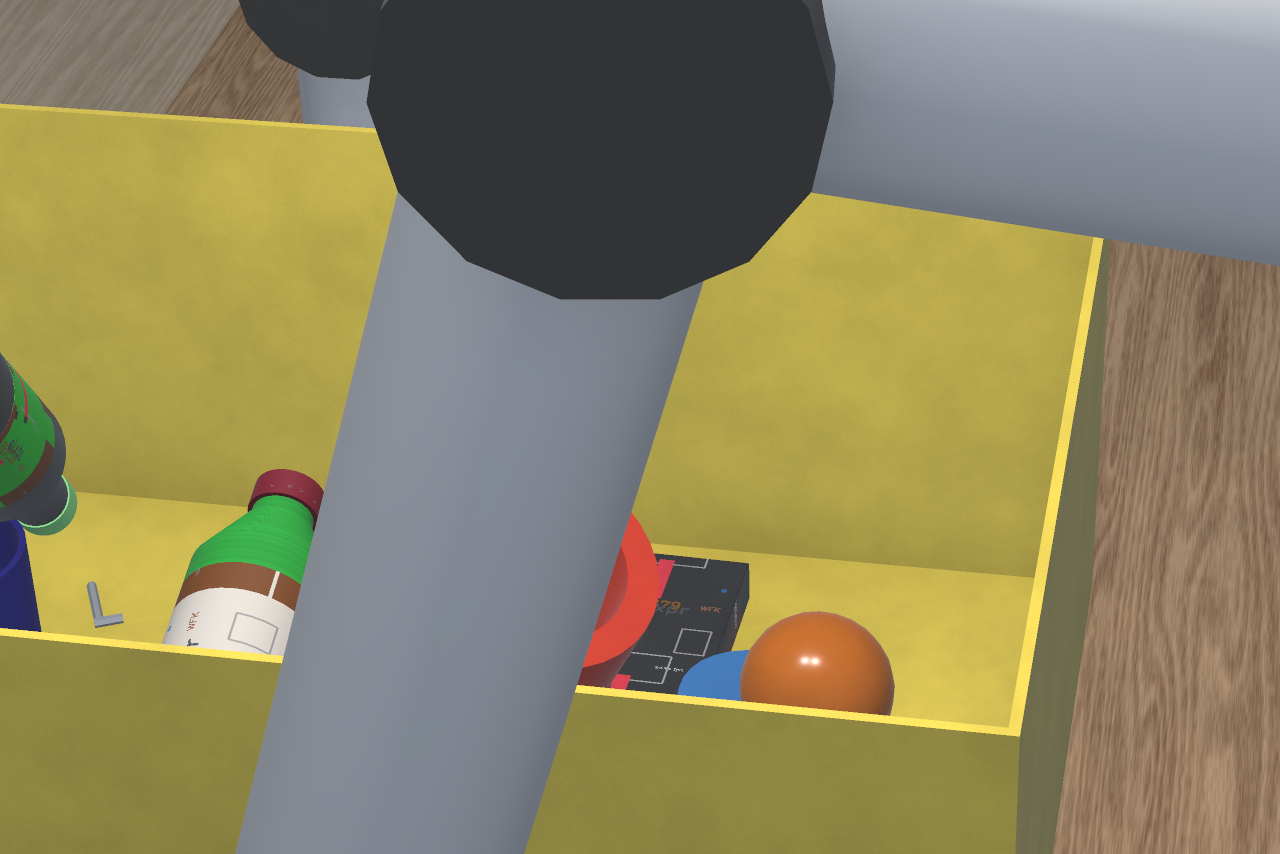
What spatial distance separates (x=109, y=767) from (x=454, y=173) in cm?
47.0

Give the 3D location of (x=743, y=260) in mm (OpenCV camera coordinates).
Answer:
(25, -40, 768)

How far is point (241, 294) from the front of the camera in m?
1.526

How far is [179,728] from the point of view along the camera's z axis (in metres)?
1.150

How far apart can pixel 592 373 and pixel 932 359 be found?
0.668 metres

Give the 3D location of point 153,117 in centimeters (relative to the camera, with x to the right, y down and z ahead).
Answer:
(-22.7, -14.4, 148.2)

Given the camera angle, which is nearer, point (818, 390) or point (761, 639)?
point (761, 639)

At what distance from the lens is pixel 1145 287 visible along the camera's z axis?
5.761ft

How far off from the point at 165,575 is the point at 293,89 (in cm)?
53.1

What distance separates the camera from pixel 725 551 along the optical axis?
1.549 metres

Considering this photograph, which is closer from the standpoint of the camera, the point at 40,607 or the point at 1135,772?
the point at 1135,772

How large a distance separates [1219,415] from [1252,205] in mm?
890

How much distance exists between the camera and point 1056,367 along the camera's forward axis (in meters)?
1.456

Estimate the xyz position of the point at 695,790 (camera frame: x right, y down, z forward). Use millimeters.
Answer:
(19, 128, 1116)

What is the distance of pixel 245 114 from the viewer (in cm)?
196.9

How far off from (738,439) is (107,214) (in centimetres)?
31.9

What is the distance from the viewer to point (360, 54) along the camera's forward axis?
1.727m

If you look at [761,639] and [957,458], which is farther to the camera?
[957,458]

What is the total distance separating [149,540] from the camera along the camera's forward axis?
5.162 feet

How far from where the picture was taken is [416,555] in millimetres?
849

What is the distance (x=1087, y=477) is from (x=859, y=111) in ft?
2.134
